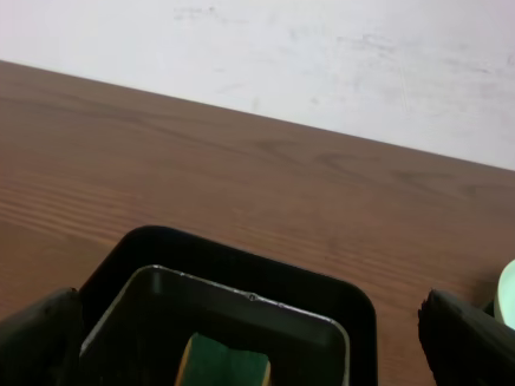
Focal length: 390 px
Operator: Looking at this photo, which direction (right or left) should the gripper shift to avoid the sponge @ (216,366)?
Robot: right
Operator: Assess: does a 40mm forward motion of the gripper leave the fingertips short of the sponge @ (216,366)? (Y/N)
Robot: Y
